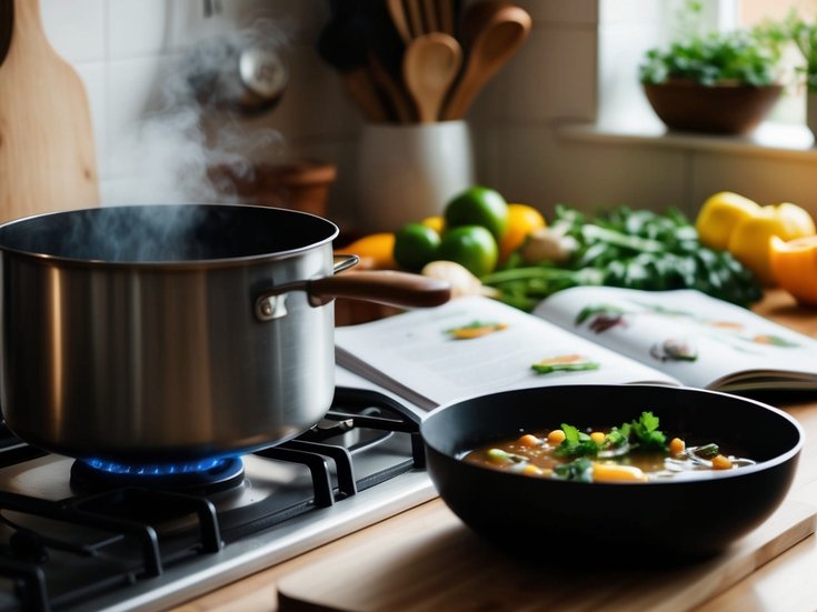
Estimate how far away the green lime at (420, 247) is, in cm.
177.5
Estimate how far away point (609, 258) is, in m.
1.793
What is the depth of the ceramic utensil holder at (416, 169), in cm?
201.0
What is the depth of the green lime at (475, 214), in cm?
187.7
